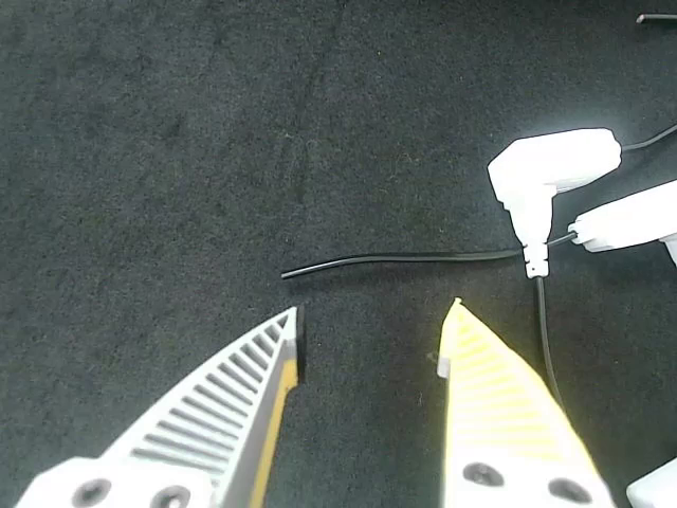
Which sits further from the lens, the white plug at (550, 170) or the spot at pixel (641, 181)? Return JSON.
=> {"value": "spot at pixel (641, 181)"}
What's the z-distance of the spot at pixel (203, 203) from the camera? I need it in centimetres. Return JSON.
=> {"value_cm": 21.1}
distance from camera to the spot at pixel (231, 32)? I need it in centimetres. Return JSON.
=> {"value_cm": 23.7}
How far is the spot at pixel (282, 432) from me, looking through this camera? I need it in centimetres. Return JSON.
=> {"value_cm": 18.7}
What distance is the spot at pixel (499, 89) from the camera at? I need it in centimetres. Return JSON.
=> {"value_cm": 24.0}
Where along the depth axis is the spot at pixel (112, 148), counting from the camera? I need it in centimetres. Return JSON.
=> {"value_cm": 21.5}
